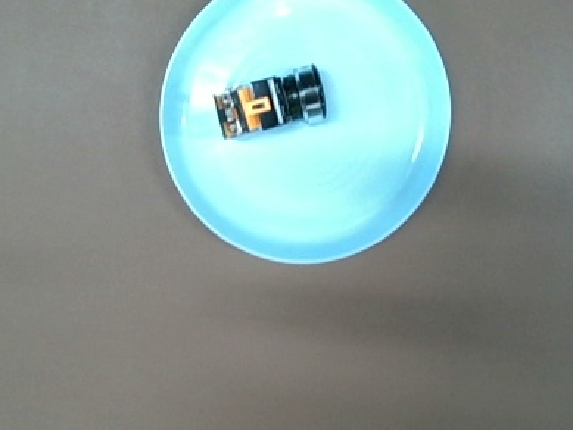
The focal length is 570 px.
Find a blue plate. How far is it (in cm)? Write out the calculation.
Position in the image: (295, 193)
Edges: (161, 114), (450, 114)
Span in the image = 450 - 161 = 289 px
True span ≈ 18.6 cm
Distance from the camera = focal length * true span / span in the image = 570 * 18.6 / 289 = 36.7 cm
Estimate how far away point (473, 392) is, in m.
0.422
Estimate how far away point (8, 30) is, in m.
0.375
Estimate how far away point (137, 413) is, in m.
0.434
